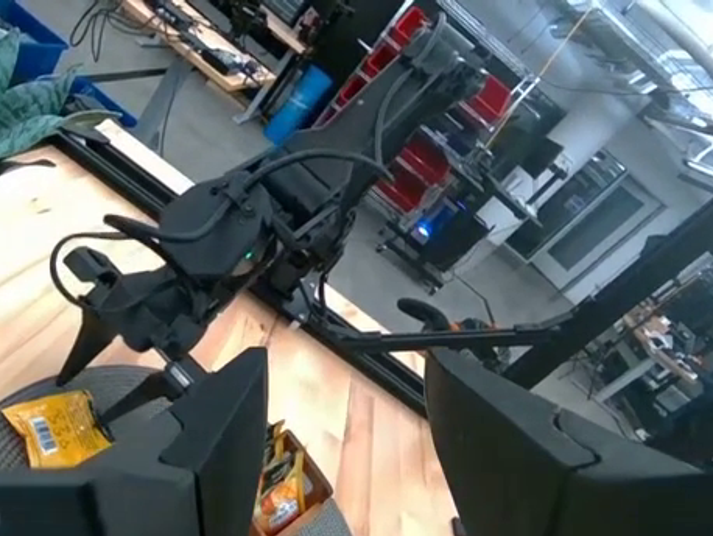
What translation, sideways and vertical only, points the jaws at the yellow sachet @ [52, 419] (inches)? left: 8.1, down: 6.9
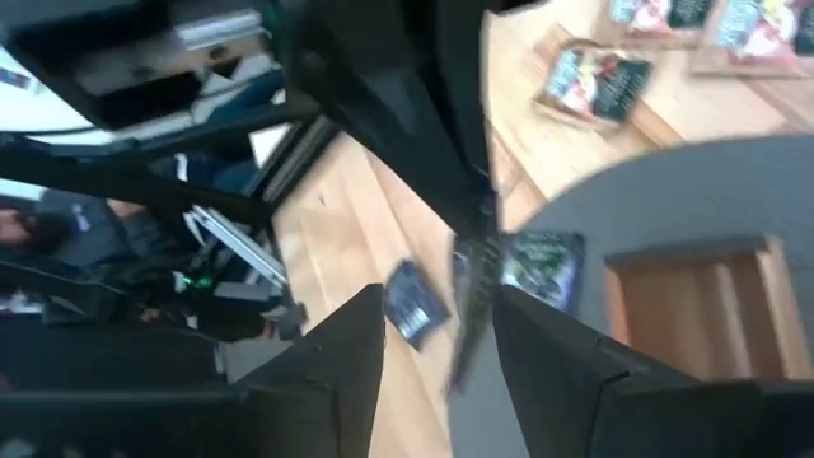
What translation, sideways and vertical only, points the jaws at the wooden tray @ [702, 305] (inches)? right: 6.4, down: 2.7
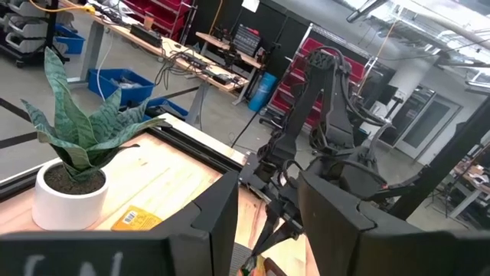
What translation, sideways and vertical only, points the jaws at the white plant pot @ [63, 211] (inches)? left: 10.9, down: 6.5
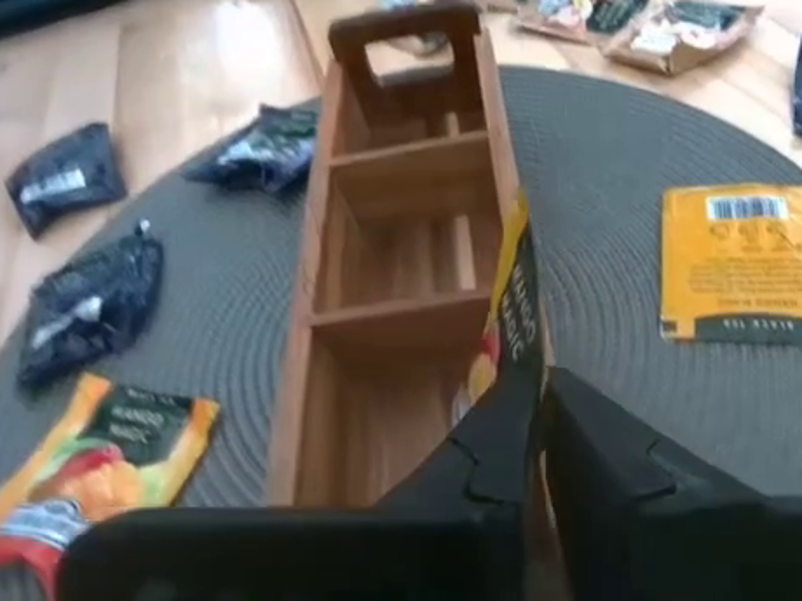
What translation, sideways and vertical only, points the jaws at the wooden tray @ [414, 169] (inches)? left: 1.5, up: 0.9
